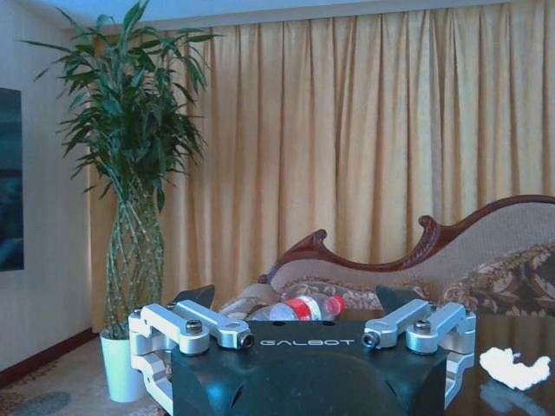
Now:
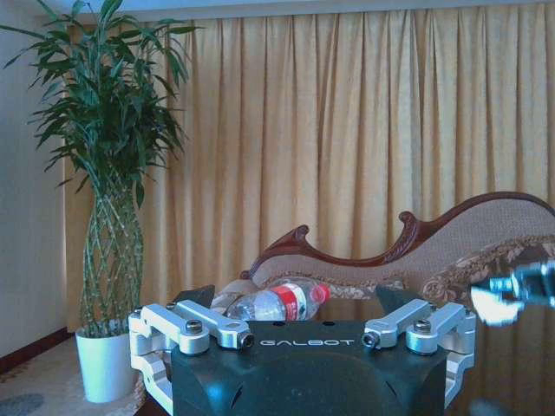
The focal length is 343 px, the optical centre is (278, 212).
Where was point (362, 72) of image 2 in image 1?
[380, 74]
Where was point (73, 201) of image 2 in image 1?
[97, 207]
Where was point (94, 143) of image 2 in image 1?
[116, 150]
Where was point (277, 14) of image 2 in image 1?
[295, 18]
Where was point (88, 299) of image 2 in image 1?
[111, 302]
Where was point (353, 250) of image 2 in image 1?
[372, 254]
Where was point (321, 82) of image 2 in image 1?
[338, 86]
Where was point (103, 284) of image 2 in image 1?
[126, 287]
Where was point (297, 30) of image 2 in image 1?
[313, 34]
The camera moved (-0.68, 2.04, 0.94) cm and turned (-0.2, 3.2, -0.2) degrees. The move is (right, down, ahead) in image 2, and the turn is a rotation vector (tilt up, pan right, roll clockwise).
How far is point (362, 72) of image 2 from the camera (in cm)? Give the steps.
In image 1: (380, 74)
Lens distortion: small
With the camera's turn undone = (380, 74) rotated by (0.2, -3.2, 0.2) degrees = (360, 75)
Parallax in y = 75 − 72 = 3 px, too small to triangulate
Depth ≈ 236.1 cm
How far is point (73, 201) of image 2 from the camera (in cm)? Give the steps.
In image 1: (97, 207)
Lens distortion: small
With the camera's turn undone = (97, 207) rotated by (0.2, -3.2, 0.2) degrees = (72, 205)
Parallax in y = 205 − 201 = 4 px, too small to triangulate
Depth ≈ 248.6 cm
